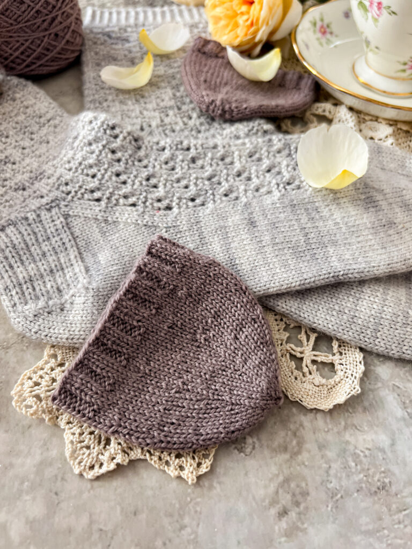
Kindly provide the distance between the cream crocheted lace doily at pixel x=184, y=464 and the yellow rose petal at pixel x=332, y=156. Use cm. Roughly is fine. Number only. 19
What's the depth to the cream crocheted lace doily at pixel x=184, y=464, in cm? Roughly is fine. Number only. 34
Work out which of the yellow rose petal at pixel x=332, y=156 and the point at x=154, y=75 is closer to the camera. yellow rose petal at pixel x=332, y=156
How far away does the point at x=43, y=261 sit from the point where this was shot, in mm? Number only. 386
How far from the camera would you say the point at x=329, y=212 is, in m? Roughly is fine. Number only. 0.40
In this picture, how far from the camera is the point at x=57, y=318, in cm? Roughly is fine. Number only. 37
